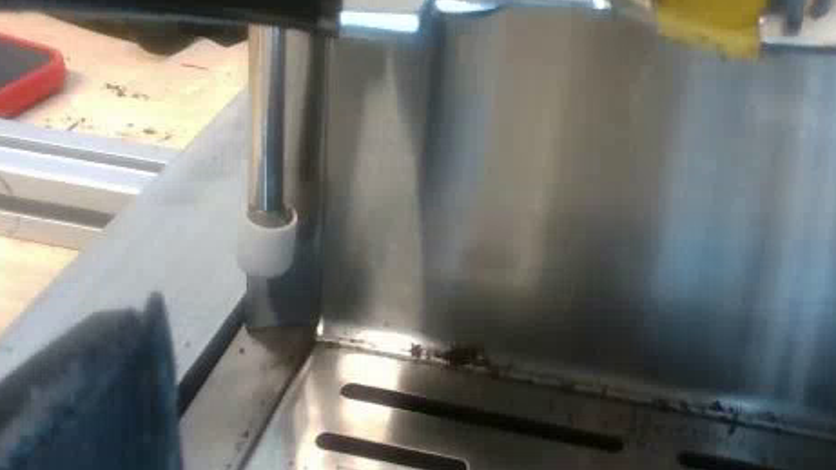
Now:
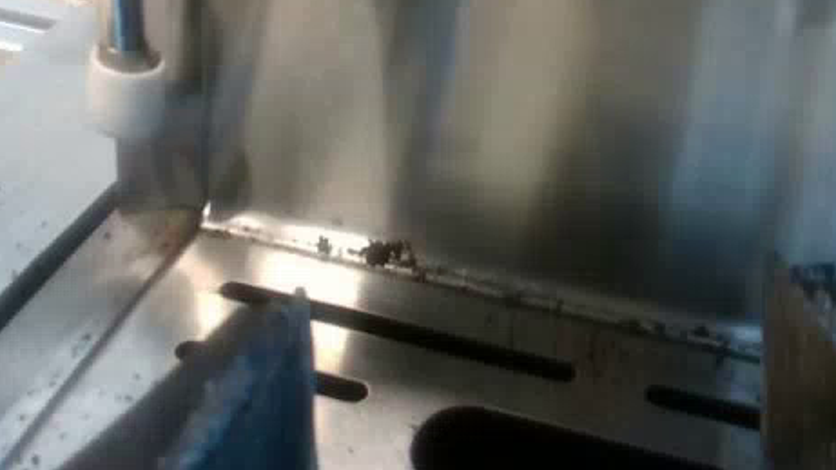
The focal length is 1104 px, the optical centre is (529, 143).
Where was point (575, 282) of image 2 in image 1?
[615, 372]
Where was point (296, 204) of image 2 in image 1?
[390, 319]
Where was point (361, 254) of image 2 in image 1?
[446, 357]
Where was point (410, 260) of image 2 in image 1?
[484, 360]
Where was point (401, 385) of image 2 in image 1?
[491, 460]
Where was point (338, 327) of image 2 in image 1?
[434, 416]
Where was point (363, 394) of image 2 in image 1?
[463, 469]
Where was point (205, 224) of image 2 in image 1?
[320, 338]
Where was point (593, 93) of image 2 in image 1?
[627, 226]
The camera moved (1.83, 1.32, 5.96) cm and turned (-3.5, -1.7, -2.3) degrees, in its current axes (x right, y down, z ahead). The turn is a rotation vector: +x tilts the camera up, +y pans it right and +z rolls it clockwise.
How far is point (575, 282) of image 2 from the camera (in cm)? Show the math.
In image 1: (615, 372)
Lens distortion: small
Without the rotation = (615, 372) rotated by (3.5, 1.7, 2.3) degrees = (639, 307)
Shift in x = 639 - 575 = 64 px
Pixels from centre = 639 - 529 = 110 px
Depth = (focal length * move right - pixels from centre * move ahead) / shift = (1104 * 1.83 - 110 * 5.96) / 64 = (2020.32 - 655.6) / 64 = 1364.72 / 64 = 21.3 cm
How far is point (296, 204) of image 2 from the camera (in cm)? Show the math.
In image 1: (390, 319)
Lens distortion: small
Without the rotation = (390, 319) rotated by (3.5, 1.7, 2.3) degrees = (419, 245)
Shift in x = 419 - 296 = 123 px
Pixels from centre = 419 - 529 = -110 px
Depth = (focal length * move right - pixels from centre * move ahead) / shift = (1104 * 1.83 - (-110) * 5.96) / 123 = (2020.32 - (-655.6)) / 123 = 2675.92 / 123 = 21.8 cm
